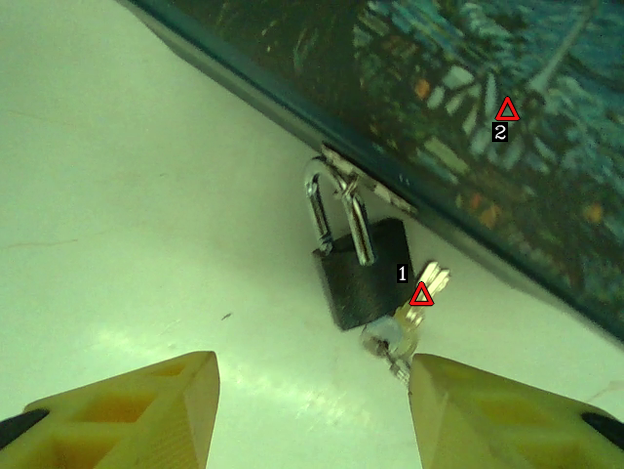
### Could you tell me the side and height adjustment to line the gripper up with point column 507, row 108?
right by 3.1 centimeters; up by 6.3 centimeters

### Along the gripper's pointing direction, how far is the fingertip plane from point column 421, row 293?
approximately 4.9 centimeters

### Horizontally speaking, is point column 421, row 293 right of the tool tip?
yes

